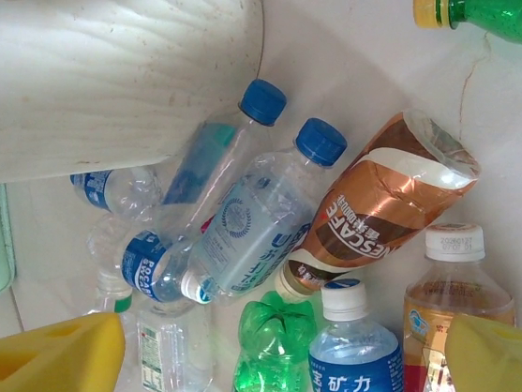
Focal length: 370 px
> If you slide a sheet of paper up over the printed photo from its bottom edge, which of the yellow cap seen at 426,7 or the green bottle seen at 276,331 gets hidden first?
The green bottle.
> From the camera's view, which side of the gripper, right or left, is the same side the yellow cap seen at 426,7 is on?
Right.
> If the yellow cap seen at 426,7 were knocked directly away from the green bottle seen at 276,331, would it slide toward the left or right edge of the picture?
Right.
